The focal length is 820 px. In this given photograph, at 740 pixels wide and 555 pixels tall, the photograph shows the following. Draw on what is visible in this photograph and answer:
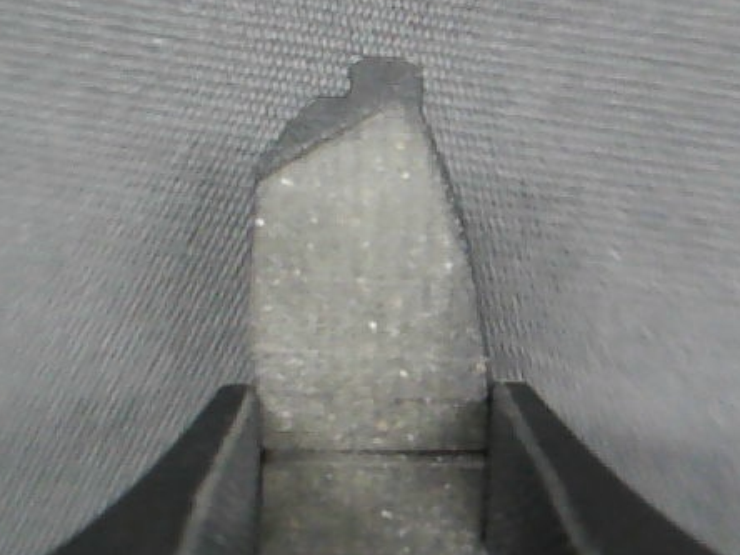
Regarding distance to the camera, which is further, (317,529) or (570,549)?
(317,529)

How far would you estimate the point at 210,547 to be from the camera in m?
0.09

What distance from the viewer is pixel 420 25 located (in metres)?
0.16

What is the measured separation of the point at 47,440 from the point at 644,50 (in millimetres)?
141

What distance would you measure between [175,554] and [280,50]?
11.1cm

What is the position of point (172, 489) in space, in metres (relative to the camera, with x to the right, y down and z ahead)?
(-0.021, 0.022, 0.088)

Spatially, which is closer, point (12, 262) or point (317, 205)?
point (317, 205)

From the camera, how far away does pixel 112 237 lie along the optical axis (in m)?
0.16

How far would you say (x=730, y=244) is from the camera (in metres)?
0.16

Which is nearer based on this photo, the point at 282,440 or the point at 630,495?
the point at 630,495

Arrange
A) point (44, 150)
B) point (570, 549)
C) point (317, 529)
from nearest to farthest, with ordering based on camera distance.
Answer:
point (570, 549), point (317, 529), point (44, 150)

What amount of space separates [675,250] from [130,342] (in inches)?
4.30

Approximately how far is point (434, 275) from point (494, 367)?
0.05 m

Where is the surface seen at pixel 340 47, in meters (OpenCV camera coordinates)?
(-0.006, -0.046, 0.162)

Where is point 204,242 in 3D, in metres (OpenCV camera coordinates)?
(-0.033, -0.007, 0.163)

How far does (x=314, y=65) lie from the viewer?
16.2 cm

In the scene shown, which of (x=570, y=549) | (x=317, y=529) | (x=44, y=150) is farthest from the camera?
(x=44, y=150)

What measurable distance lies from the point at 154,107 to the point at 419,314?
79mm

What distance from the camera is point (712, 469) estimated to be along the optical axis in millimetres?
166

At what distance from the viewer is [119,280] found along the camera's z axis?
163mm

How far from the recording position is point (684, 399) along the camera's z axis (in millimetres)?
165

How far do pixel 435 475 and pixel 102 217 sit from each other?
0.09 m

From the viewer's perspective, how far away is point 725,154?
163 millimetres
